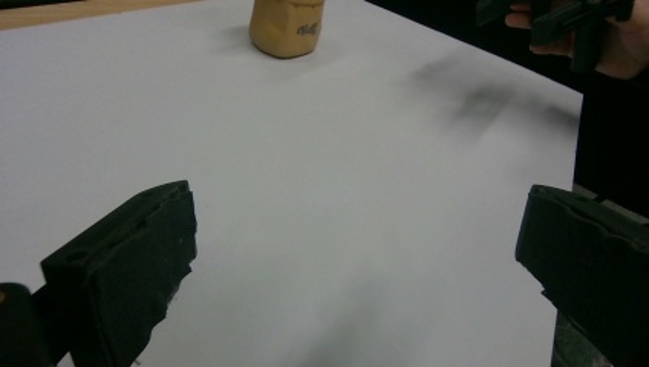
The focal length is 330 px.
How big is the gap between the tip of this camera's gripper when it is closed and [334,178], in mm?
141

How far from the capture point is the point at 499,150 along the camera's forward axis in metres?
0.33

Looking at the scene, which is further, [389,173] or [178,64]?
[178,64]

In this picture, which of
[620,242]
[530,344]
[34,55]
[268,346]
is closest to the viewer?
[620,242]

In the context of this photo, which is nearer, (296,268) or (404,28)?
(296,268)

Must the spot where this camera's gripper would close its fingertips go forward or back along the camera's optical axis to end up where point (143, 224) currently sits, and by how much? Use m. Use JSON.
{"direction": "back", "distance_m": 0.043}

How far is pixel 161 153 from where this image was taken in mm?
235

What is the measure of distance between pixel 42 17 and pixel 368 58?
1.259 feet

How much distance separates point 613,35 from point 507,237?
27.1 cm

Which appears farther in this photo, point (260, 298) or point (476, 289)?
point (476, 289)

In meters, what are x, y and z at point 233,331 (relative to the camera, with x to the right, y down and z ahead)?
(-0.044, 0.071, 0.160)

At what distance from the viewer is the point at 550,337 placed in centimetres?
19.5

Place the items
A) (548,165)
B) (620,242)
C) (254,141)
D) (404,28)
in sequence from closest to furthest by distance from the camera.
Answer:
(620,242), (254,141), (548,165), (404,28)

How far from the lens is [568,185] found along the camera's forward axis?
1.040ft

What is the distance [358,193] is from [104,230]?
195mm

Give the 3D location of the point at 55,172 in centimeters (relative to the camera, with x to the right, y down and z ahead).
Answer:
(-16.7, -0.7, 20.5)

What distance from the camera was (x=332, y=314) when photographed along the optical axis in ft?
0.58

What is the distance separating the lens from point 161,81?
0.981ft

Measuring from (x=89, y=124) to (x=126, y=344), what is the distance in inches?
9.26

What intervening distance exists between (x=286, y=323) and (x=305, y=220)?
0.226 ft

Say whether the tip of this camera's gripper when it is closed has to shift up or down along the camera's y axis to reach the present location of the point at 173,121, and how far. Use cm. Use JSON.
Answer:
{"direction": "up", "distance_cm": 5.7}

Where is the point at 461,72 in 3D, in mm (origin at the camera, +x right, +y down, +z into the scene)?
(192, -156, 464)

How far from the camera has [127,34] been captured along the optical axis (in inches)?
13.72

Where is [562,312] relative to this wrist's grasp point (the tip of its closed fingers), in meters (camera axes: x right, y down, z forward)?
(0.045, 0.022, -0.037)

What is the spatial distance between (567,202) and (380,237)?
0.15m

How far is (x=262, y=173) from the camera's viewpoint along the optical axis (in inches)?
9.49

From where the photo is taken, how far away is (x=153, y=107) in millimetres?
269
